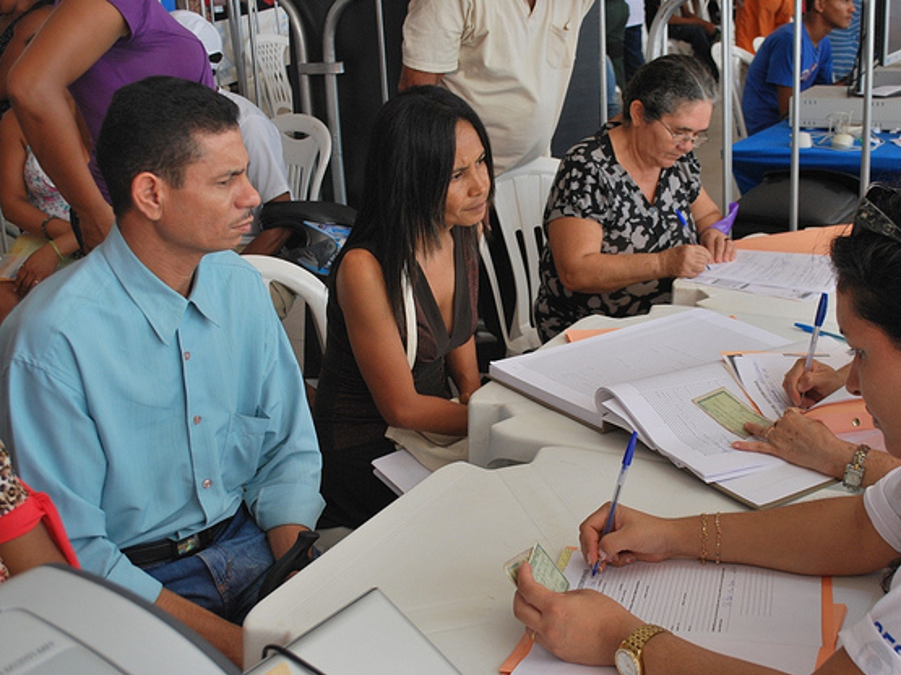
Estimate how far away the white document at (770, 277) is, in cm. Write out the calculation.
Edge pixels: (689, 280), (833, 290)
Physical span across the line of sight ≈ 32.9 cm
Apparent span = √((833 − 689)² + (290 − 280)²) = 144 px
Focal length ≈ 950 px
Distance from the camera = focal length × physical span / apparent span = 950 × 32.9 / 144 = 217.0 cm
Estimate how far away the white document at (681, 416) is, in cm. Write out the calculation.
Edge pixels: (597, 391), (778, 463)
Physical span across the line of sight ≈ 28.9 cm
Apparent span = √((778 − 597)² + (463 − 391)²) = 195 px
Distance from the camera = focal length × physical span / apparent span = 950 × 28.9 / 195 = 140.8 cm
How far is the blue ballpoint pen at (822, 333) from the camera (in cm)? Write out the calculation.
Edge pixels: (793, 324), (845, 340)
Physical span across the line of sight ≈ 10.6 cm
Apparent span = √((845 − 793)² + (340 − 324)²) = 54 px
Distance from the camera = focal length × physical span / apparent span = 950 × 10.6 / 54 = 186.5 cm
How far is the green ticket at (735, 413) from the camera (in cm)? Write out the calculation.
Edge pixels: (698, 397), (750, 435)
Physical span across the line of sight ≈ 10.0 cm
Apparent span = √((750 − 698)² + (435 − 397)²) = 64 px
Distance from the camera = focal length × physical span / apparent span = 950 × 10.0 / 64 = 148.4 cm
